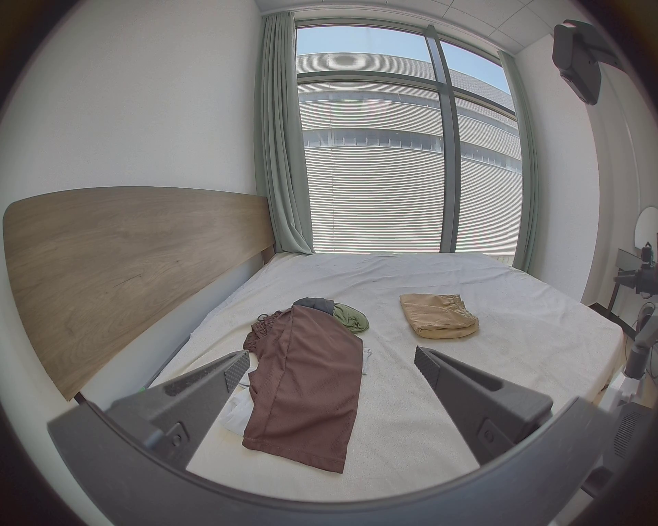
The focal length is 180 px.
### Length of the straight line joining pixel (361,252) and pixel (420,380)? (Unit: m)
1.287 meters

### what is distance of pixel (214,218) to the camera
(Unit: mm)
705 millimeters

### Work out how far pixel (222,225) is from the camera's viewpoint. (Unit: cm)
76.4 centimeters

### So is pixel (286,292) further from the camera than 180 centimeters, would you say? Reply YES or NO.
NO

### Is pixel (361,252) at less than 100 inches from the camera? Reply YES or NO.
YES

